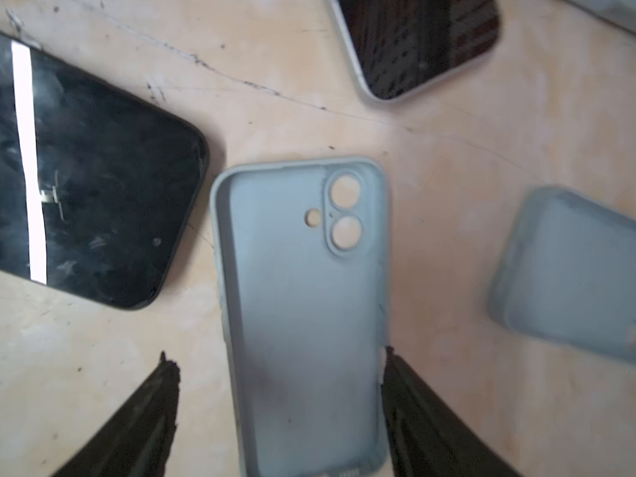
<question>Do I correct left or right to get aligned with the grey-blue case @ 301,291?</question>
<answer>Right, no doubt.</answer>
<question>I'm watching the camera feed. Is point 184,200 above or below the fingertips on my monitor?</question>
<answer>Point 184,200 appears above the fingertips in the picture.</answer>
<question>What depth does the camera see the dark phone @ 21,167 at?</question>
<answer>3.9 inches from the camera.</answer>
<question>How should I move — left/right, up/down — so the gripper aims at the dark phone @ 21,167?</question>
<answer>3.4 inches left and 2.2 inches up.</answer>
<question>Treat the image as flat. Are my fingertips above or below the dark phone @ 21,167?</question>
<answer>In the image, the fingertips are below the dark phone @ 21,167.</answer>
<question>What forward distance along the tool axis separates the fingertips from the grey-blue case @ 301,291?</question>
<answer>Around 1.7 inches to go.</answer>
